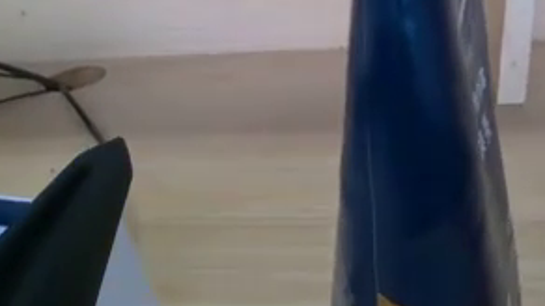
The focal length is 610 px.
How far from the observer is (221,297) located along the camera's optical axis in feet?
0.904

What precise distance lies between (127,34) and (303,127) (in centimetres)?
21.1

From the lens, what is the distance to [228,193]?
34.2 cm

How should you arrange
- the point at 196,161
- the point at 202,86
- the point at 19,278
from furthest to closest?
the point at 202,86, the point at 196,161, the point at 19,278

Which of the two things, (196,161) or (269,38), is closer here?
(196,161)

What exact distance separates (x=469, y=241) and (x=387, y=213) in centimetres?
1.5

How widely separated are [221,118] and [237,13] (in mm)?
114

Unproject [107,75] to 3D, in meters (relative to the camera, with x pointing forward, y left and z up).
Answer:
(0.512, 0.132, 0.062)

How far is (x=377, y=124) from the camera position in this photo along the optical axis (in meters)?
0.094

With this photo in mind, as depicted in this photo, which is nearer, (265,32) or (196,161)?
(196,161)

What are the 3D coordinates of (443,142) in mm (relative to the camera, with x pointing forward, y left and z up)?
(93, -27, 2)

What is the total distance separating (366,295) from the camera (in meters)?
0.111

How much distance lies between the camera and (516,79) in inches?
14.12

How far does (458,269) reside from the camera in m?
0.102

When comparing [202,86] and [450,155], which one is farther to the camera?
[202,86]

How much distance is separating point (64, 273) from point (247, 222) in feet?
0.740

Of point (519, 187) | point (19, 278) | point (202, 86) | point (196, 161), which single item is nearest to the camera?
point (19, 278)

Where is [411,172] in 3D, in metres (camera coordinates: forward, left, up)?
(0.095, -0.022, -0.003)

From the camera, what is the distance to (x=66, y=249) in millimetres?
93

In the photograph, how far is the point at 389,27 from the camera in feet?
0.287

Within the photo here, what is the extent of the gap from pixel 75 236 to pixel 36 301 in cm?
1.5

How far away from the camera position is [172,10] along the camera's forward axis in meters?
0.502

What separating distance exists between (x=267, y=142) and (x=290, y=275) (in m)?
0.120
